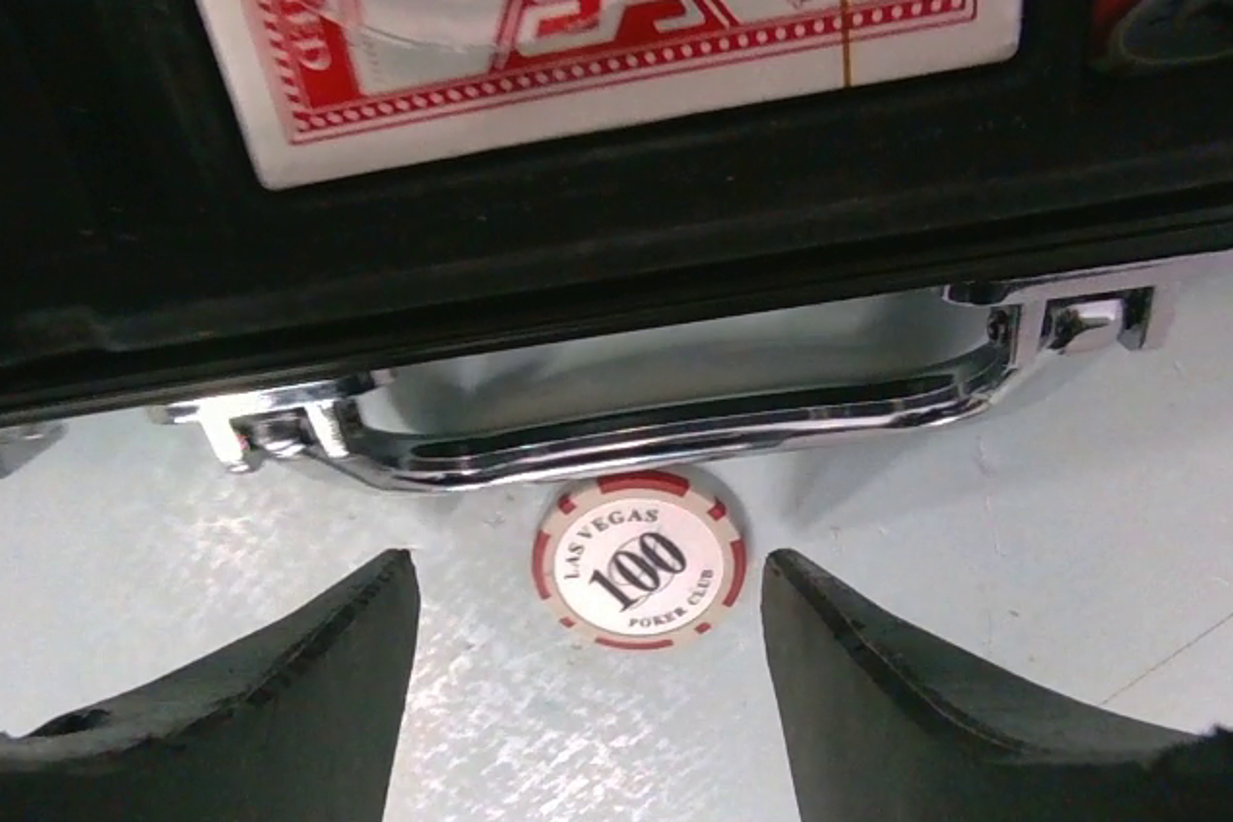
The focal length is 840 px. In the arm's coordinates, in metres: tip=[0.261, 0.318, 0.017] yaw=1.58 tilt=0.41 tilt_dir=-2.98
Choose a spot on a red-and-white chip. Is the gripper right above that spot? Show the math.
Red-and-white chip: pixel (640, 551)
Going straight down, the gripper lands at: (588, 539)
Gap right in the image ≈ 0.010 m
Gap up in the image ≈ -0.003 m
Image right, in the arm's axes = (cos(yaw), sin(yaw)) = (cos(1.58), sin(1.58)) = (-0.009, 1.000)
Image up, in the arm's axes = (-sin(yaw), cos(yaw)) = (-1.000, -0.009)
Move = gap right × image right + gap up × image up = 0.010 × (-0.009, 1.000) + (-0.003) × (-1.000, -0.009) = (0.003, 0.010) m
Target = tip + move = (0.261, 0.318) + (0.003, 0.010) = (0.264, 0.328) m
Length of the move = √(0.003² + 0.010²) = 0.010 m
Lined up (within 0.02 m)? 0.010 < 0.02, so yes
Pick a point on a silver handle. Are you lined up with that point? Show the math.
Silver handle: pixel (1057, 315)
Going straight down, the gripper lands at: (588, 539)
Gap right in the image ≈ 0.060 m
Gap up in the image ≈ 0.054 m
Image right, in the arm's axes = (cos(yaw), sin(yaw)) = (cos(1.58), sin(1.58)) = (-0.009, 1.000)
Image up, in the arm's axes = (-sin(yaw), cos(yaw)) = (-1.000, -0.009)
Move = gap right × image right + gap up × image up = 0.060 × (-0.009, 1.000) + 0.054 × (-1.000, -0.009) = (-0.055, 0.060) m
Target = tip + move = (0.261, 0.318) + (-0.055, 0.060) = (0.206, 0.378) m
Length of the move = √((-0.055)² + 0.060²) = 0.081 m
Lined up (within 0.02 m)? 0.081 ≥ 0.02, so no
